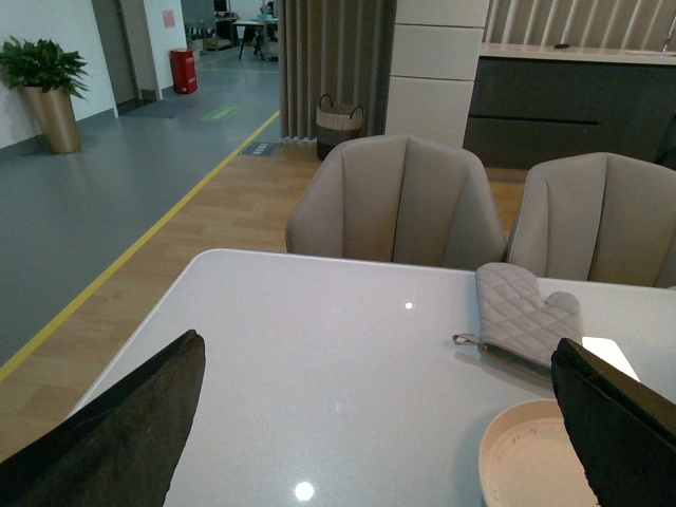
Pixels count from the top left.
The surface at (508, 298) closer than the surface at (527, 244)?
Yes
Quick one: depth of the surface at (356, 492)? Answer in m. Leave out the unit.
0.427
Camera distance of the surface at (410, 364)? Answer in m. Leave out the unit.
0.583
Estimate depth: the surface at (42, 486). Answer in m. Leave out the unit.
0.057
